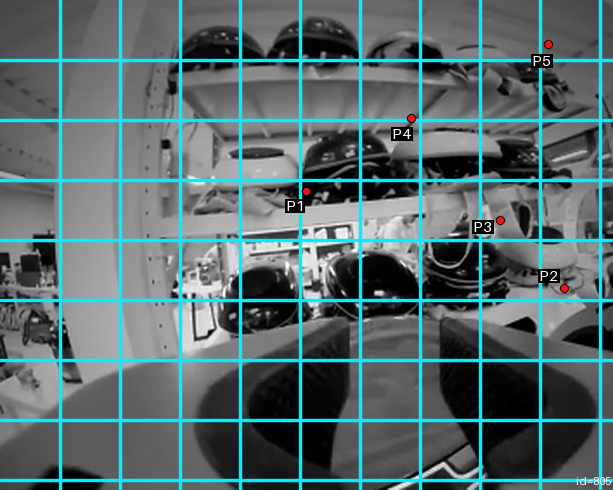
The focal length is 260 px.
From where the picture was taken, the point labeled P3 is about 66.3 centimetres away.
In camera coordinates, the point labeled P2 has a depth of 69.1 centimetres.
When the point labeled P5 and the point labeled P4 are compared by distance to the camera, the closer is the point labeled P4.
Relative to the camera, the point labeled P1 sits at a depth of 80.2 centimetres.
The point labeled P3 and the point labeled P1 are 61.7 centimetres apart.
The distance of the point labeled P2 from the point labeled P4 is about 101.2 centimetres.
